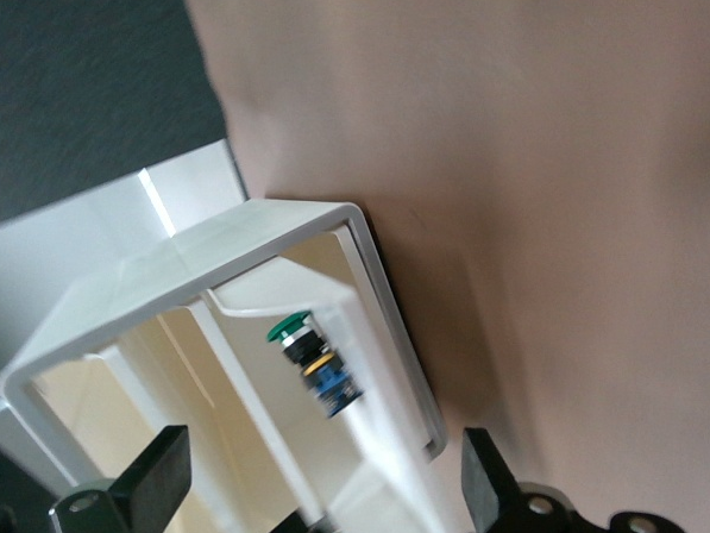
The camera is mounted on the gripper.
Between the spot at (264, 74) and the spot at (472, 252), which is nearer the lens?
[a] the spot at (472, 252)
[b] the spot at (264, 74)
a
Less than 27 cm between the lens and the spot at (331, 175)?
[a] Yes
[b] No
b
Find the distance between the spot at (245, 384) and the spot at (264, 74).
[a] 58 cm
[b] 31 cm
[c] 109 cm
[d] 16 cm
b
